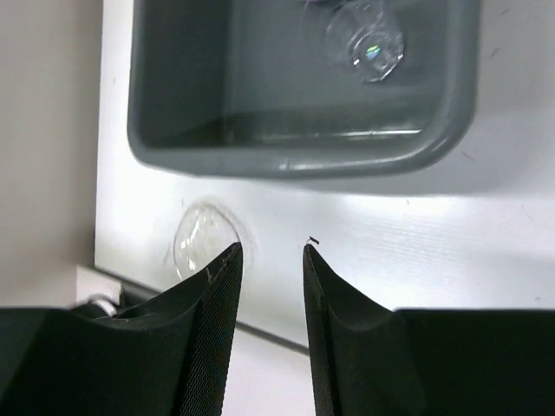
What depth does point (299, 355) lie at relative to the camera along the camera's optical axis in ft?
1.43

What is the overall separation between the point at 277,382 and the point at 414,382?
480 mm

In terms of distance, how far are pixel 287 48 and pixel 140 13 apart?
181 millimetres

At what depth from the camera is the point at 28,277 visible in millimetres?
720

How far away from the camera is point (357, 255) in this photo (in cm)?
39.4

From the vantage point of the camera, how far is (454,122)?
0.664 ft

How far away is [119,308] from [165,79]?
0.48 meters

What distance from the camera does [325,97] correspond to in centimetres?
41.1

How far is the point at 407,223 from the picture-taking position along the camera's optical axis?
0.36 meters

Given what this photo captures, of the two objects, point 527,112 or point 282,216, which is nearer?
point 527,112

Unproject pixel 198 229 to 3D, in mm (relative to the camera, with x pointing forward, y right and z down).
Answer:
(555, -142, 39)

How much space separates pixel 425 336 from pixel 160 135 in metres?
0.43

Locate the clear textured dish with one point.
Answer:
(198, 237)

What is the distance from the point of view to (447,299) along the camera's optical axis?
337mm

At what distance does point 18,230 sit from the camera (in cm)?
69.8

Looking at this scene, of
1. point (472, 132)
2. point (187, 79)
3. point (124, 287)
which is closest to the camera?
point (472, 132)

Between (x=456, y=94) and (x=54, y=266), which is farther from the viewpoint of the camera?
(x=54, y=266)

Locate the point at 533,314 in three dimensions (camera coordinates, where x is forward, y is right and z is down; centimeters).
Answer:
(3.4, 2.5, 1.1)
